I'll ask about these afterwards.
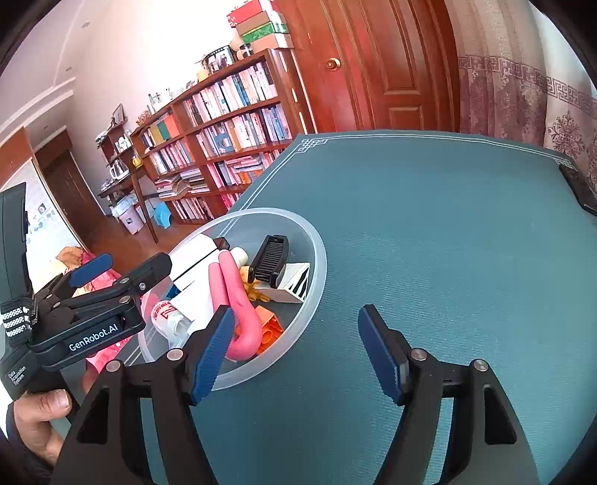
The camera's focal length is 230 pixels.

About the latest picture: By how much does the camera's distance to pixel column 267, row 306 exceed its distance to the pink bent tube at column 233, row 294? 1.4 inches
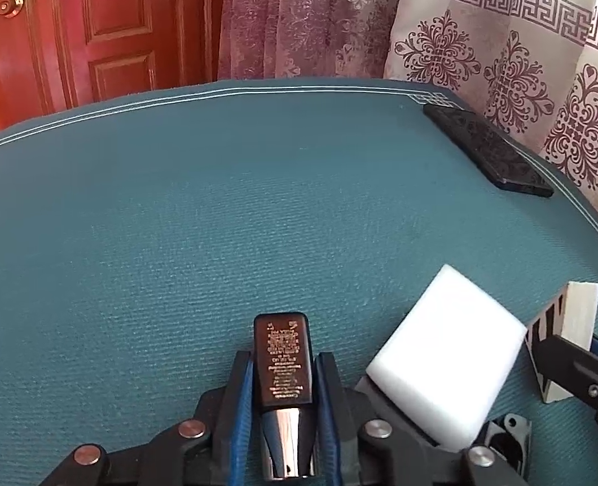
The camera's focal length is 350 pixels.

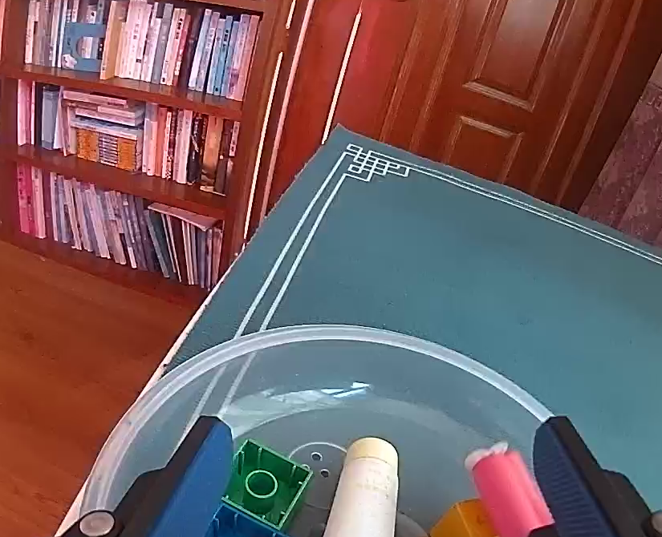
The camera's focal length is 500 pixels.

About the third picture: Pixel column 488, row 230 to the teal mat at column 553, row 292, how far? 3.7 inches
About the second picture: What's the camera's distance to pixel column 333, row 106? 12.9 inches
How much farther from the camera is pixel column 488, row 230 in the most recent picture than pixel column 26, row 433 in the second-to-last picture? 14.5 inches
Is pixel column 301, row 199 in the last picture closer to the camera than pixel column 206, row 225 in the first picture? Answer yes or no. no
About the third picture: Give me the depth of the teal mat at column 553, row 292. 15.4 inches
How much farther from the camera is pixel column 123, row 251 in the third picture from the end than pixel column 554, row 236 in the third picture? 68.9 inches
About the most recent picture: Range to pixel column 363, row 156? 21.2 inches
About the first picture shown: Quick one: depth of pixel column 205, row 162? 57.1 inches
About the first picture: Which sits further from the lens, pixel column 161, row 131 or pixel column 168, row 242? pixel column 168, row 242
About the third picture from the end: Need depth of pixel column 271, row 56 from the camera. 30.0 inches
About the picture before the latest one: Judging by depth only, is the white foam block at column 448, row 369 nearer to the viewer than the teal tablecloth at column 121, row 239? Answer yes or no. yes
